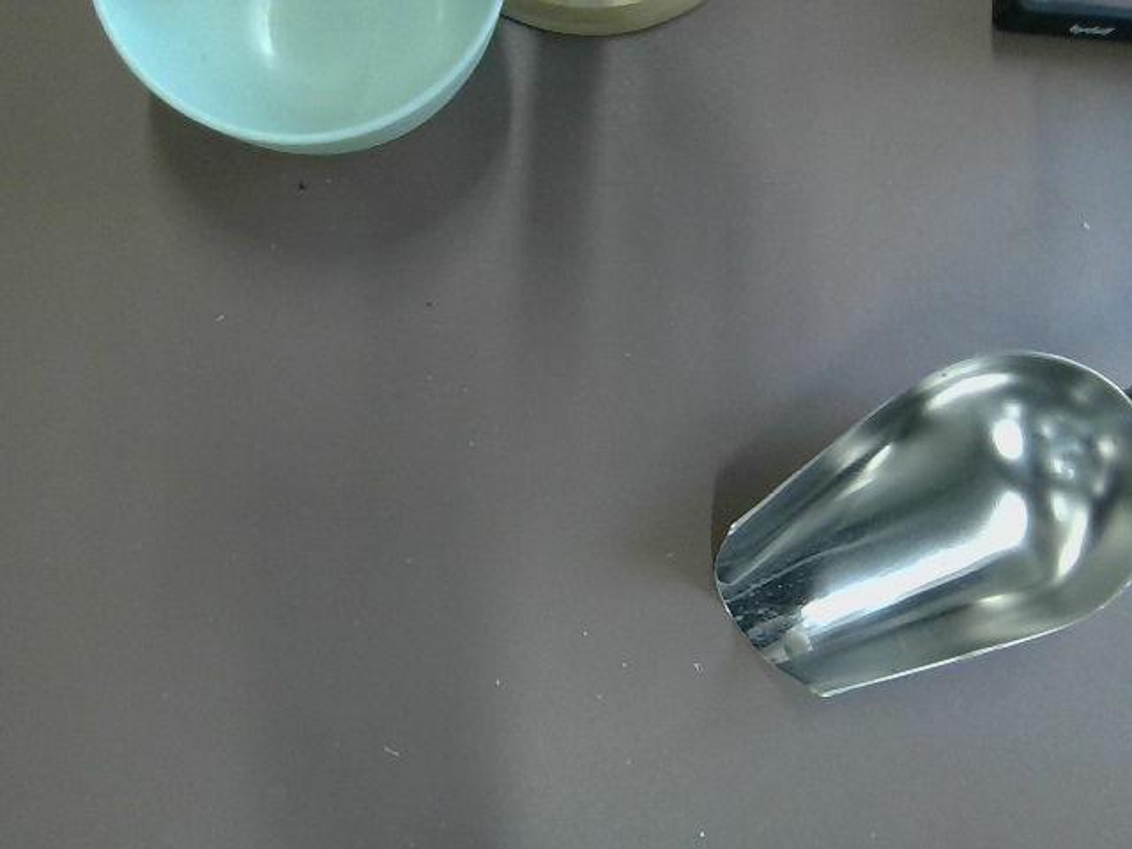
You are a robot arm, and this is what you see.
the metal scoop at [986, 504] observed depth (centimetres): 29.5
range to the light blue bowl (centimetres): 30.5
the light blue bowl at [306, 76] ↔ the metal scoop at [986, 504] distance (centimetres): 29.5
